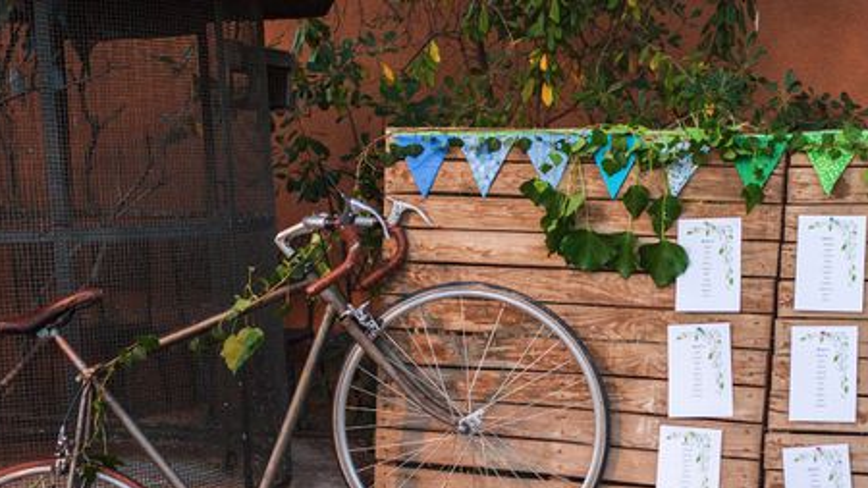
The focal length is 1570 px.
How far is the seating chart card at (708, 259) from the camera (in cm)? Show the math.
Edge pixels: (708, 217), (708, 313)
True size ≈ 28.0 cm
Apparent size = 313 - 217 = 96 px
Distance from the camera = focal length * true size / apparent size = 1570 * 28.0 / 96 = 457.9 cm
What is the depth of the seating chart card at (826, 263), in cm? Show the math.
Edge pixels: (830, 215), (830, 312)
True size ≈ 27.8 cm
Apparent size = 312 - 215 = 97 px
Distance from the camera = focal length * true size / apparent size = 1570 * 27.8 / 97 = 450.0 cm
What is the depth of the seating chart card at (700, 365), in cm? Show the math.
Edge pixels: (700, 323), (700, 418)
True size ≈ 27.9 cm
Apparent size = 418 - 323 = 95 px
Distance from the camera = focal length * true size / apparent size = 1570 * 27.9 / 95 = 461.1 cm
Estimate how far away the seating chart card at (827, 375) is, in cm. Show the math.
Edge pixels: (823, 325), (823, 423)
True size ≈ 28.0 cm
Apparent size = 423 - 325 = 98 px
Distance from the camera = focal length * true size / apparent size = 1570 * 28.0 / 98 = 448.6 cm
